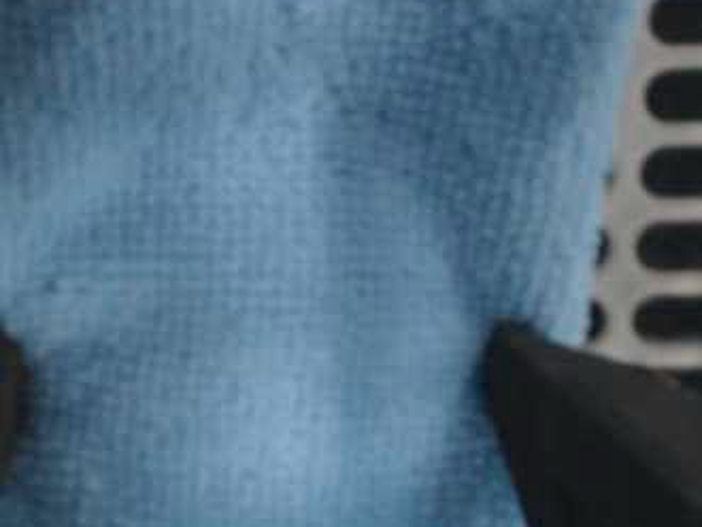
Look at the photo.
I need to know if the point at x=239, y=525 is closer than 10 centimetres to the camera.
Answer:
No
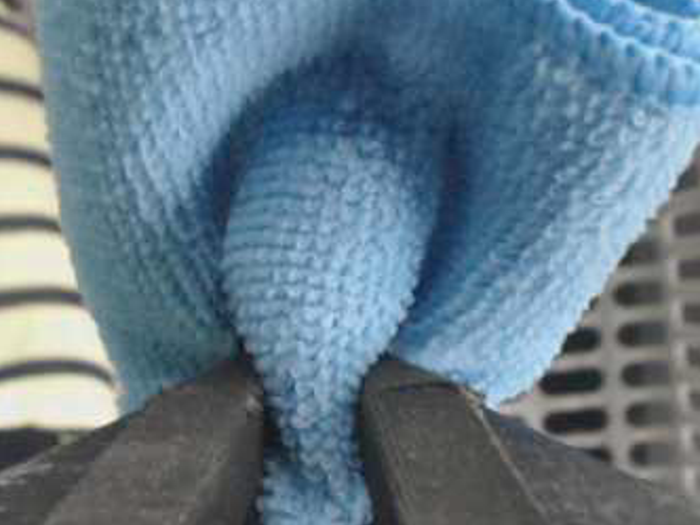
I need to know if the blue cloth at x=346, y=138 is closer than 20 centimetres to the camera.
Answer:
Yes
